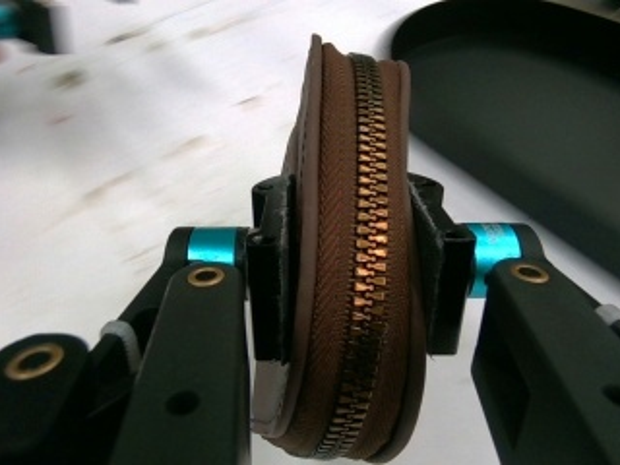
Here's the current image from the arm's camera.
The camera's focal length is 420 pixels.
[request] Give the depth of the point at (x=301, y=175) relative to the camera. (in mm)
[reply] Roughly 97 mm from the viewpoint.
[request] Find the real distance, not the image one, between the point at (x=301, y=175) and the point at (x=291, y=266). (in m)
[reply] Looks like 0.022 m.
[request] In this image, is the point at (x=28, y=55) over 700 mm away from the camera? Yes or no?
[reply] No.
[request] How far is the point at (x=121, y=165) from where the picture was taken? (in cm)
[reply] I'd estimate 26.2 cm.
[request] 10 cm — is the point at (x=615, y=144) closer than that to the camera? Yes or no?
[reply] No.
